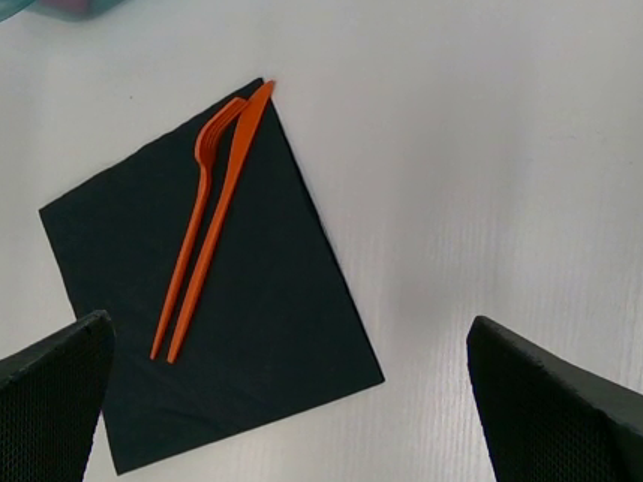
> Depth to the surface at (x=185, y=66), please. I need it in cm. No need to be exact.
38 centimetres
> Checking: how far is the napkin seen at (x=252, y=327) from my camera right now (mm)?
357 millimetres
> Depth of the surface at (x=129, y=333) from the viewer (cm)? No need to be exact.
39 centimetres
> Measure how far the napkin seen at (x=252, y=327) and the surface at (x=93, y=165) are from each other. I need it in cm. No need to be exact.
17 centimetres
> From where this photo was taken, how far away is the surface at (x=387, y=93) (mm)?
332 millimetres
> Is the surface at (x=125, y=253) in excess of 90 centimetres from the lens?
nope
